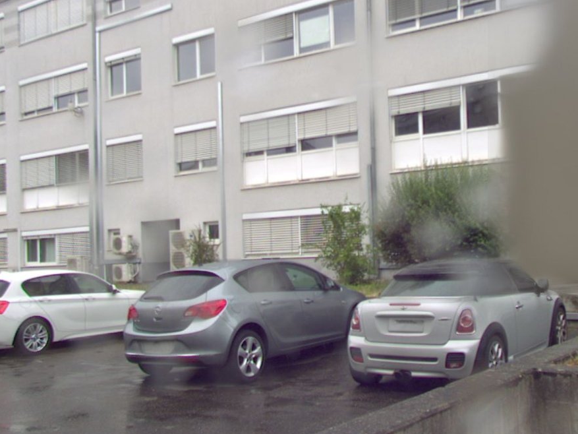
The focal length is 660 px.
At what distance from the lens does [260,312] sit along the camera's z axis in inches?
323

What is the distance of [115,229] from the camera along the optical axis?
2442cm

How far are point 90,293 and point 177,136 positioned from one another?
36.7ft

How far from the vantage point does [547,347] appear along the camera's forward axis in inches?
318

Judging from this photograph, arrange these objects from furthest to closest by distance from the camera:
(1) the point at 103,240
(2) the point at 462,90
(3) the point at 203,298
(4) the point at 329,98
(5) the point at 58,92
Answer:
(5) the point at 58,92
(1) the point at 103,240
(4) the point at 329,98
(2) the point at 462,90
(3) the point at 203,298

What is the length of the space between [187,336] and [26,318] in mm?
4828

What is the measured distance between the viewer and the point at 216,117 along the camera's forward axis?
2176 centimetres

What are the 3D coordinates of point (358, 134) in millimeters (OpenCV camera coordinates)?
(1983, -2281, 18760)

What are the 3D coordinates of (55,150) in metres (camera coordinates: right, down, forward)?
(-9.24, -2.54, 26.36)

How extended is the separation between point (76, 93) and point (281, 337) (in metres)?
20.3

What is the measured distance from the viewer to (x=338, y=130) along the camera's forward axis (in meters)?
19.3

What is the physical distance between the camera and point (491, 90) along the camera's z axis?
66.3 feet

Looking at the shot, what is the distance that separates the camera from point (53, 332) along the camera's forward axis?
11661 mm

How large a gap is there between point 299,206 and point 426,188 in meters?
7.12

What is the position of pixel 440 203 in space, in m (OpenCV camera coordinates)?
(2.84, -0.24, 12.25)

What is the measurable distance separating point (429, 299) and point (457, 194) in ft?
18.9

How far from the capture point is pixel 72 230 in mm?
25603

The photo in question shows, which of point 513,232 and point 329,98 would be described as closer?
point 513,232

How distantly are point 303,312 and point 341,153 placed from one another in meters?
10.9

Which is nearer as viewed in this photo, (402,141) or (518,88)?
(402,141)

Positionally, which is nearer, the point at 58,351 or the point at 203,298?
the point at 203,298

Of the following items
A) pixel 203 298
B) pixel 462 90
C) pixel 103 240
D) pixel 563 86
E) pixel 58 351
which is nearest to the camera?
pixel 203 298

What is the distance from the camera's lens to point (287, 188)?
791 inches
